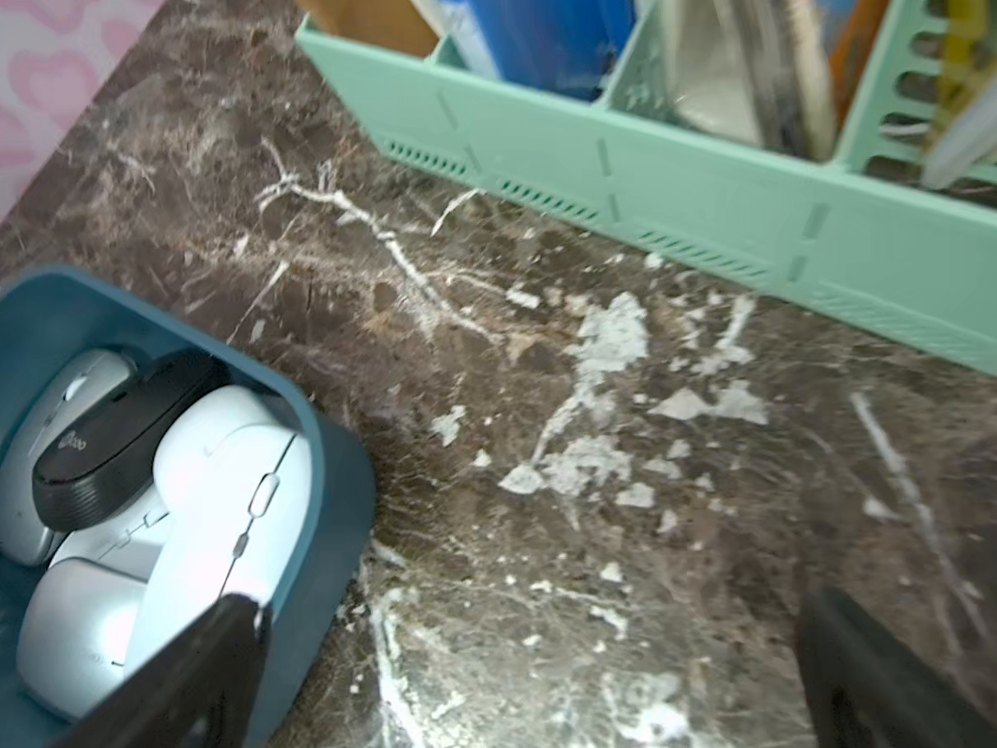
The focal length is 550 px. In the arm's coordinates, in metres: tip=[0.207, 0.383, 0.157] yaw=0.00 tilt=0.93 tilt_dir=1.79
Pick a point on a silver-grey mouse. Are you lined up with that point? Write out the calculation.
Silver-grey mouse: at (81, 610)
Where the gripper would land if it went straight down: (627, 602)
Offset right in the image ≈ -0.224 m
Offset up in the image ≈ -0.005 m
Image right, in the arm's axes = (cos(yaw), sin(yaw)) = (cos(0.00), sin(0.00)) = (1.000, 0.000)
Image up, in the arm's axes = (-sin(yaw), cos(yaw)) = (0.000, 1.000)
Move = offset right × image right + offset up × image up = -0.224 × (1.000, 0.000) + (-0.005) × (0.000, 1.000) = (-0.224, -0.005) m
Target = tip + move = (0.207, 0.383) + (-0.224, -0.005) = (-0.017, 0.378) m
Length of the move = √((-0.224)² + (-0.005)²) = 0.224 m
Lined up (within 0.02 m)? 0.224 ≥ 0.02, so no
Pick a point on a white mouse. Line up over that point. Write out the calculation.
White mouse: at (241, 515)
Where the gripper would land if it went straight down: (627, 602)
Offset right in the image ≈ -0.140 m
Offset up in the image ≈ 0.028 m
Image right, in the arm's axes = (cos(yaw), sin(yaw)) = (cos(0.00), sin(0.00)) = (1.000, 0.000)
Image up, in the arm's axes = (-sin(yaw), cos(yaw)) = (0.000, 1.000)
Move = offset right × image right + offset up × image up = -0.140 × (1.000, 0.000) + 0.028 × (0.000, 1.000) = (-0.140, 0.028) m
Target = tip + move = (0.207, 0.383) + (-0.140, 0.028) = (0.067, 0.411) m
Length of the move = √((-0.140)² + 0.028²) = 0.143 m
Lined up before the move (within 0.02 m)? 0.143 ≥ 0.02, so no
